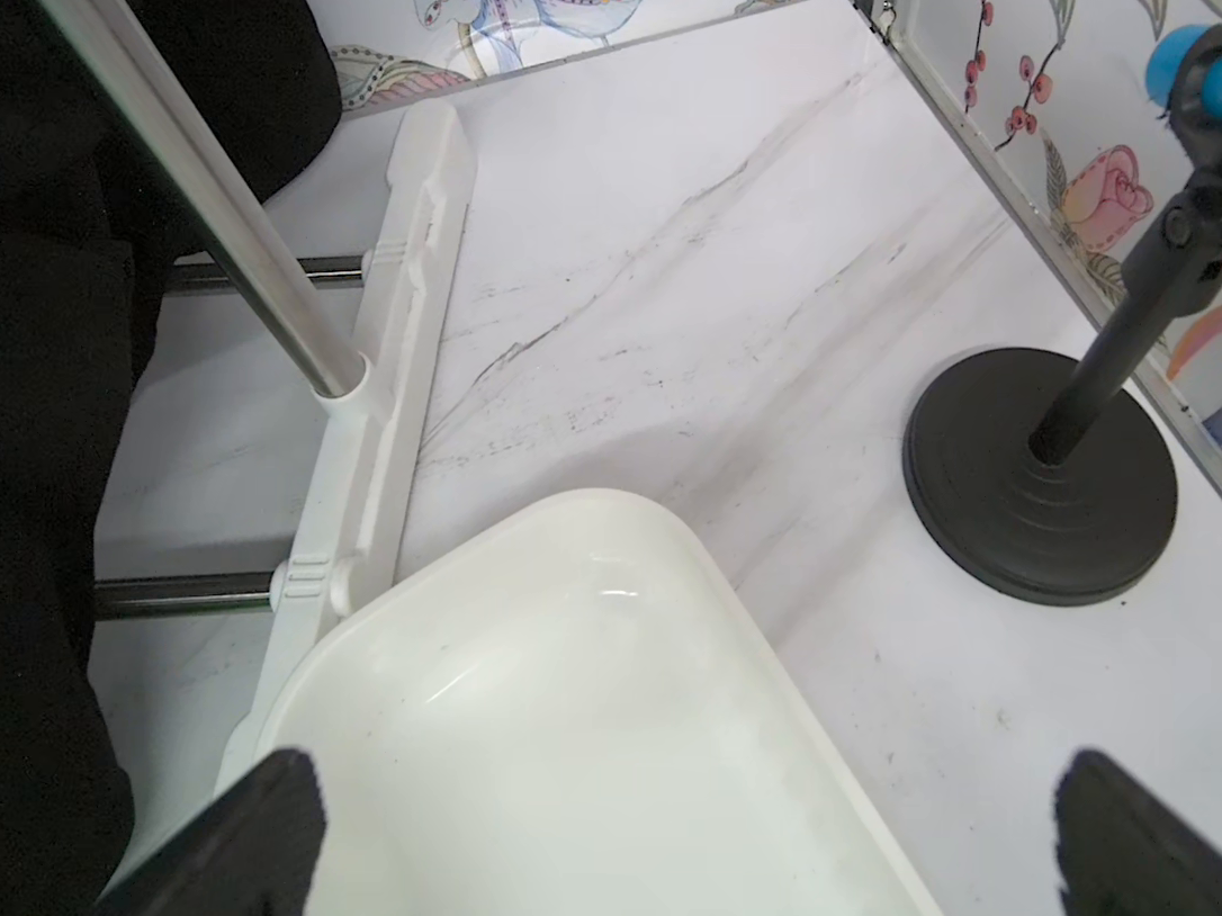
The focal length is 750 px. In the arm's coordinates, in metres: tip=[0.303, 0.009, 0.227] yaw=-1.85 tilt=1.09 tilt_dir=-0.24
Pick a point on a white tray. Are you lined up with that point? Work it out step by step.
White tray: at (562, 656)
Going straight down, the gripper lands at: (725, 897)
Gap right in the picture ≈ -0.066 m
Gap up in the picture ≈ 0.077 m
Picture right, in the arm's axes = (cos(yaw), sin(yaw)) = (cos(-1.85), sin(-1.85)) = (-0.276, -0.961)
Picture up, in the arm's axes = (-sin(yaw), cos(yaw)) = (0.961, -0.276)
Move = gap right · picture right + gap up · picture up = -0.066 · (-0.276, -0.961) + 0.077 · (0.961, -0.276) = (0.092, 0.042) m
New position = tip + move = (0.303, 0.009) + (0.092, 0.042) = (0.395, 0.051) m
Length of the move = √(0.092² + 0.042²) = 0.101 m
Lined up (within 0.02 m)? 0.101 ≥ 0.02, so no
